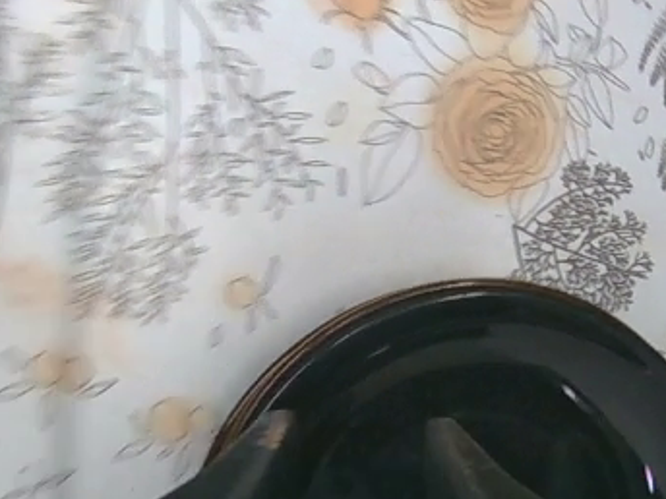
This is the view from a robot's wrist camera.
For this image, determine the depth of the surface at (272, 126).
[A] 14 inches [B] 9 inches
B

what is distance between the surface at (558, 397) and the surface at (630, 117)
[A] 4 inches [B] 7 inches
A

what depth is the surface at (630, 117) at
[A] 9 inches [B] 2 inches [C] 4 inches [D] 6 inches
A

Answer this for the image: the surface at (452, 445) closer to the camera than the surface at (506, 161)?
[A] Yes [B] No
A

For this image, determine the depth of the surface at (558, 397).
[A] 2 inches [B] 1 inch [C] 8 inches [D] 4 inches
C

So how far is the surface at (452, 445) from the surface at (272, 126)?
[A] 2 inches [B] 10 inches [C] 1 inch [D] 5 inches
D

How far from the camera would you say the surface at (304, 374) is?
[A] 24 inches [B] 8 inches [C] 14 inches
B

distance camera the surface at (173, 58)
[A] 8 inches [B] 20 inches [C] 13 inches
A

